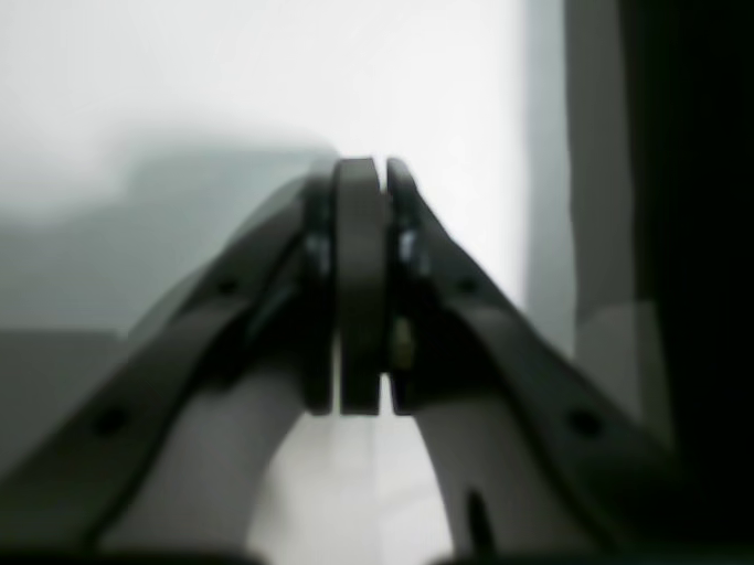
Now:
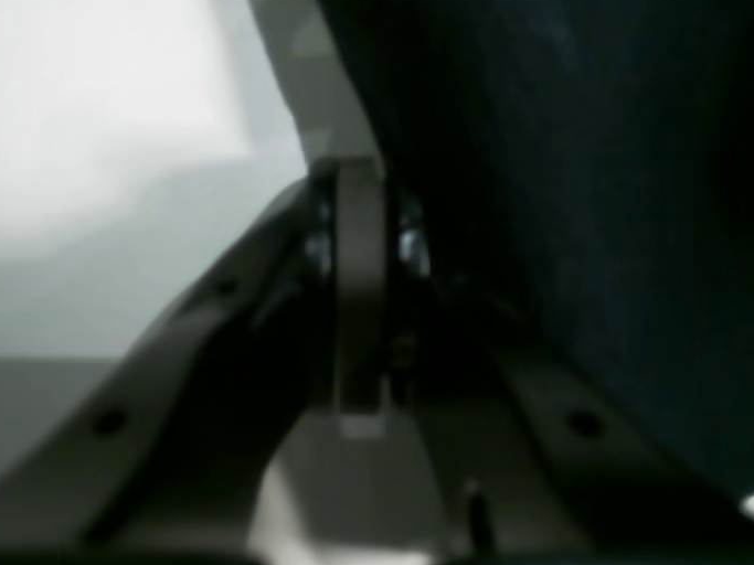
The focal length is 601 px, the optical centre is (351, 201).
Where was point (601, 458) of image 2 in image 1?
on the gripper
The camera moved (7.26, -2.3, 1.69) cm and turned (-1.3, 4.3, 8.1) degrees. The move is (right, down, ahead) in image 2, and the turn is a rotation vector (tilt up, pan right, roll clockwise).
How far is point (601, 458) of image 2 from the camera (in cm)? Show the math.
In image 1: it moves with the camera, so can't triangulate
Depth ≈ 5.9 cm
